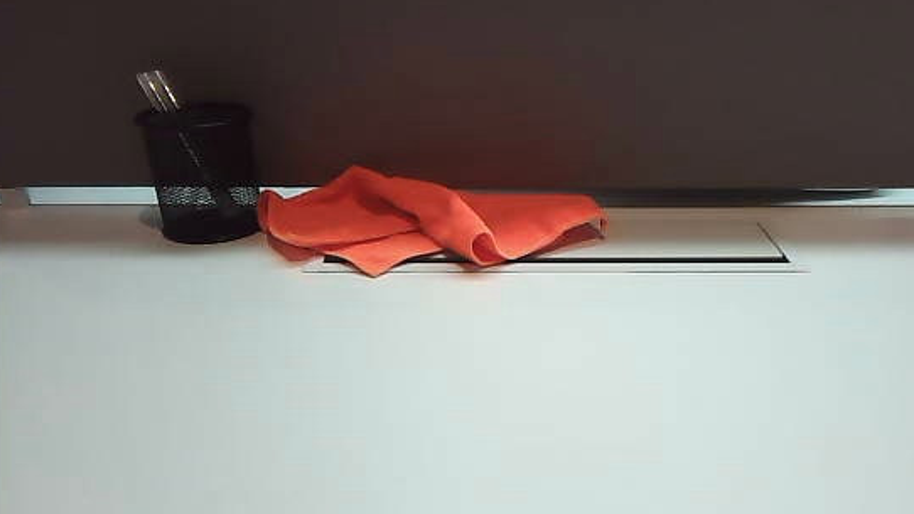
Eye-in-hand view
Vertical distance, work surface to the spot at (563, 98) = 11 cm
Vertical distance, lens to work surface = 24 cm
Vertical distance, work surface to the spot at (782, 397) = 0 cm
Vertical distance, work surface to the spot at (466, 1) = 18 cm
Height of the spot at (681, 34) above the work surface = 16 cm
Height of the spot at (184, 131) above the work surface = 9 cm
